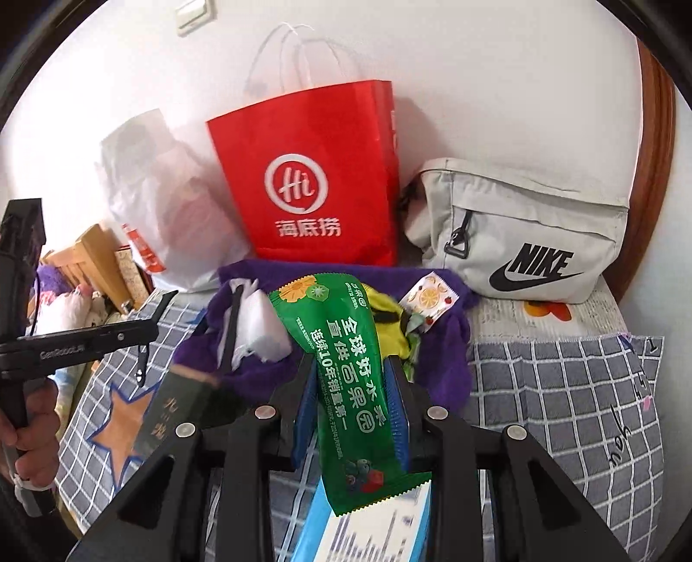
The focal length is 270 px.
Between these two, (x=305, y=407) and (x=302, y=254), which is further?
(x=302, y=254)

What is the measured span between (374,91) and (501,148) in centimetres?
23.3

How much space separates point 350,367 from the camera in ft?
0.374

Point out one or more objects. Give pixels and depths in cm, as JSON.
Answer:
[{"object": "grey checked quilt", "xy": [562, 389], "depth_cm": 22.6}, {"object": "grey Nike pouch", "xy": [528, 242], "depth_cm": 27.0}, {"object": "green snack packet", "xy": [346, 372], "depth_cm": 11.2}]

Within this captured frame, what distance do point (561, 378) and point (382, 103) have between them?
386 mm

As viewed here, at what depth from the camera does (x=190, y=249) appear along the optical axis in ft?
1.164

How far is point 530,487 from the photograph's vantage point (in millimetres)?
41

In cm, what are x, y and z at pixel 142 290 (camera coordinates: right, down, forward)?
(-70.3, -1.3, 69.3)

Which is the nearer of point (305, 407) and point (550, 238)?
point (305, 407)

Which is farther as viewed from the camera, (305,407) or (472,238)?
(472,238)

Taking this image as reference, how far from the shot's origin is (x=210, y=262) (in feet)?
1.276

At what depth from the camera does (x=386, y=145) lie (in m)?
0.285

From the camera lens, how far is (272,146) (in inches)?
10.99

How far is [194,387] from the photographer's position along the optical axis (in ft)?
0.746

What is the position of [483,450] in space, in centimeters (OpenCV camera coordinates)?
(3.9, 4.6, 6.1)

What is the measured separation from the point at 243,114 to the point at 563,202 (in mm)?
414

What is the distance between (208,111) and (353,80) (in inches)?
10.62

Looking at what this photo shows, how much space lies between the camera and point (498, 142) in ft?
1.035
